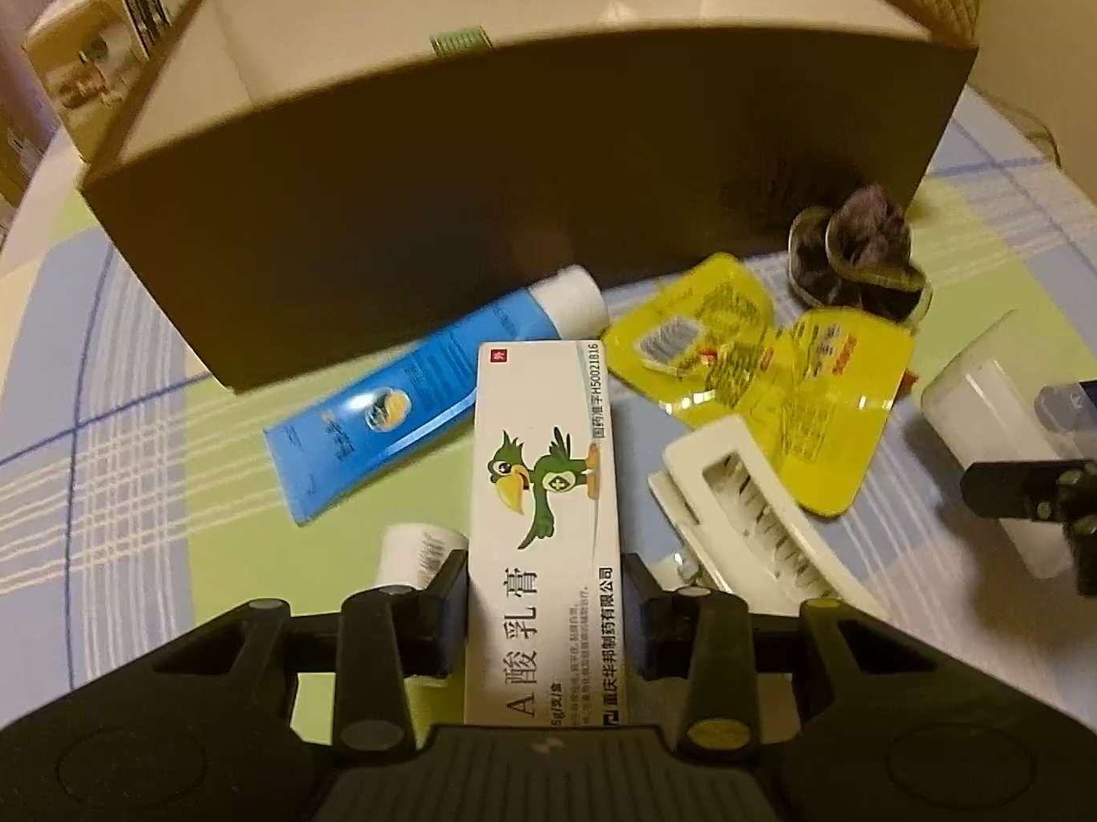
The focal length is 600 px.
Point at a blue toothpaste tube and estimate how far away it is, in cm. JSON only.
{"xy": [410, 402], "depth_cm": 21.8}
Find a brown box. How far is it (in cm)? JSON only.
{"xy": [374, 129], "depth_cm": 15.3}
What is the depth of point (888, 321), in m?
0.22
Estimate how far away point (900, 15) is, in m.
0.20
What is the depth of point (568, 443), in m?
0.16
